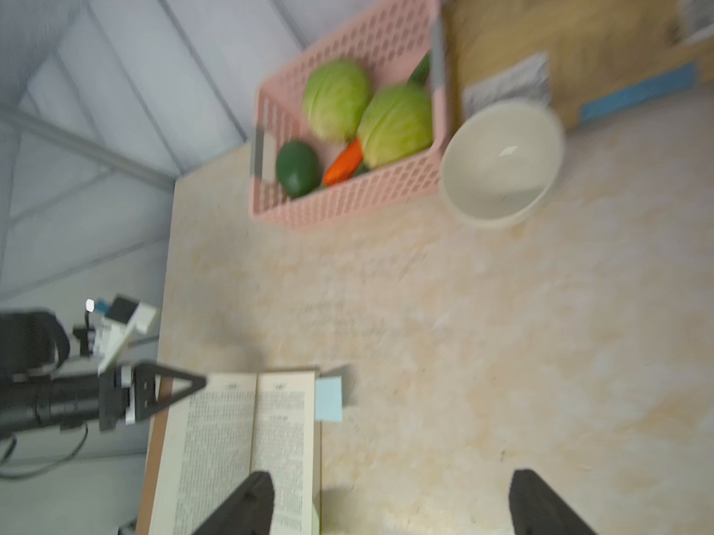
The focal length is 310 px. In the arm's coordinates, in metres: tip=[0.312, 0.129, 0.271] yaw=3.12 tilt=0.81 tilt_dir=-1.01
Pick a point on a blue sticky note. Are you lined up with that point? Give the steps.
Blue sticky note: at (329, 400)
Where the gripper would land if it went straight down: (526, 392)
Gap right in the picture ≈ -0.253 m
Gap up in the picture ≈ -0.024 m
Picture right, in the arm's axes = (cos(yaw), sin(yaw)) = (cos(3.12), sin(3.12)) = (-1.000, 0.022)
Picture up, in the arm's axes = (-sin(yaw), cos(yaw)) = (-0.022, -1.000)
Move = gap right × picture right + gap up × picture up = -0.253 × (-1.000, 0.022) + (-0.024) × (-0.022, -1.000) = (0.254, 0.018) m
Target = tip + move = (0.312, 0.129) + (0.254, 0.018) = (0.566, 0.147) m
Distance to move = √(0.254² + 0.018²) = 0.255 m
Lined up (within 0.02 m)? 0.255 ≥ 0.02, so no
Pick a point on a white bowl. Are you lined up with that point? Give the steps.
White bowl: at (505, 164)
Where the gripper would land if it went straight down: (526, 392)
Gap right in the picture ≈ -0.002 m
Gap up in the picture ≈ 0.218 m
Picture right, in the arm's axes = (cos(yaw), sin(yaw)) = (cos(3.12), sin(3.12)) = (-1.000, 0.022)
Picture up, in the arm's axes = (-sin(yaw), cos(yaw)) = (-0.022, -1.000)
Move = gap right × picture right + gap up × picture up = -0.002 × (-1.000, 0.022) + 0.218 × (-0.022, -1.000) = (-0.003, -0.218) m
Target = tip + move = (0.312, 0.129) + (-0.003, -0.218) = (0.309, -0.089) m
Distance to move = √((-0.003)² + (-0.218)²) = 0.218 m
Lined up (within 0.02 m)? 0.218 ≥ 0.02, so no
